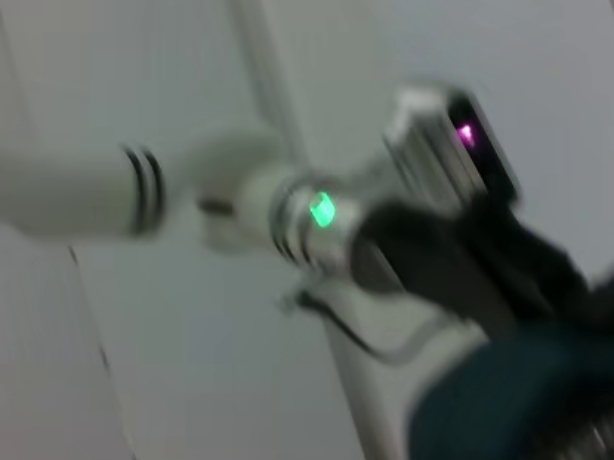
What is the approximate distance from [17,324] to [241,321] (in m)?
0.349

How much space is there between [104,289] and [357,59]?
0.547m

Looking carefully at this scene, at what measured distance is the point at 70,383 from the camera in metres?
1.399

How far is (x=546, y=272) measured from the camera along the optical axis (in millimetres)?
385

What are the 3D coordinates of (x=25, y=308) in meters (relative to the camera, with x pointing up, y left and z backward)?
(-0.122, 0.438, -1.391)

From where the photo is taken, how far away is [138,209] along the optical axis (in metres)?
0.525

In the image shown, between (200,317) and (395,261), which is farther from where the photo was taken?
(200,317)

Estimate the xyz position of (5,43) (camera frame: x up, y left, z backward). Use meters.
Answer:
(0.280, 0.453, -1.352)

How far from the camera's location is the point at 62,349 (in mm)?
1401

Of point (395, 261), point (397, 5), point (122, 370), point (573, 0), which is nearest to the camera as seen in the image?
point (395, 261)

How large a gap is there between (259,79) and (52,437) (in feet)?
2.115

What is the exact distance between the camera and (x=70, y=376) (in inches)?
55.11

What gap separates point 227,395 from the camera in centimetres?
139.1

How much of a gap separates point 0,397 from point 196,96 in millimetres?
553

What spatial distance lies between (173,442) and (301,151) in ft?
1.616

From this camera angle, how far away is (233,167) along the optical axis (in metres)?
0.541

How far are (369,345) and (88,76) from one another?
587 mm

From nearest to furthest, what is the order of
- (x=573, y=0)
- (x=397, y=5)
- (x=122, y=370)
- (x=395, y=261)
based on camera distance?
(x=395, y=261) → (x=573, y=0) → (x=397, y=5) → (x=122, y=370)

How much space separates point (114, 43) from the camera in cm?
137.4

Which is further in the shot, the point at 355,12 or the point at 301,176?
the point at 355,12

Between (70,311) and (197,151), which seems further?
(70,311)

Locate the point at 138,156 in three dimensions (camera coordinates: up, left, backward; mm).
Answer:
(44, 100, -529)

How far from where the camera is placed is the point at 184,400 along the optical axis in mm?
1387
